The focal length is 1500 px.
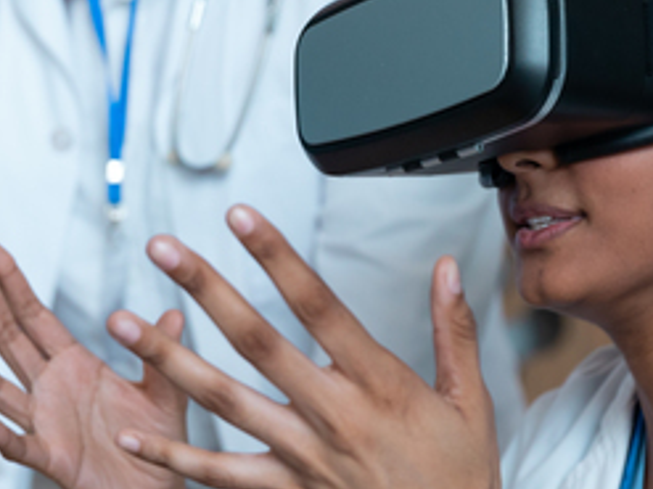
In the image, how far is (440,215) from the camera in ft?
4.81

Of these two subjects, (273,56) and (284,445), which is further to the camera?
(273,56)

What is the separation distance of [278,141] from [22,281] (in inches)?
19.2

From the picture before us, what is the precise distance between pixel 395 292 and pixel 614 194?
17.7 inches

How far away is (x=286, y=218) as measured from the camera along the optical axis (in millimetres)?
1523

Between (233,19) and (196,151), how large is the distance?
5.7 inches

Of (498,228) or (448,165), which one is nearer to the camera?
(448,165)

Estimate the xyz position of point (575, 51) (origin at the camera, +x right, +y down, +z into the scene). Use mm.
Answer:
(148, -115, 900)

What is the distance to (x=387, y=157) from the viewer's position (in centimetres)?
96

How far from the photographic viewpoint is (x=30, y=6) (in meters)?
1.58

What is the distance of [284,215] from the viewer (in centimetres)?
152

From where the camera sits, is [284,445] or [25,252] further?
[25,252]

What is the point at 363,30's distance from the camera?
957 millimetres

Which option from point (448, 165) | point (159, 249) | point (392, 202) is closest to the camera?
point (159, 249)

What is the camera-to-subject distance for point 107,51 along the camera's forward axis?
1593mm

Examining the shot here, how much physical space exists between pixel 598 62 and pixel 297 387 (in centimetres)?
27

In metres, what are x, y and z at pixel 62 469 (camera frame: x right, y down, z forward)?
(-0.19, 0.16, 1.09)

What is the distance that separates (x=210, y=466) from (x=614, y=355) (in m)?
0.60

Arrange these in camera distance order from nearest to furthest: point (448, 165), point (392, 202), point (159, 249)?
1. point (159, 249)
2. point (448, 165)
3. point (392, 202)

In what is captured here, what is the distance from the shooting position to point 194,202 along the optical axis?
1.52 metres

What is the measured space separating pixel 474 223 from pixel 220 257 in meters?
0.26

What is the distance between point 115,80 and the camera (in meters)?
1.58

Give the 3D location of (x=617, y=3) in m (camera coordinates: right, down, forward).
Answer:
(0.18, -0.15, 0.94)
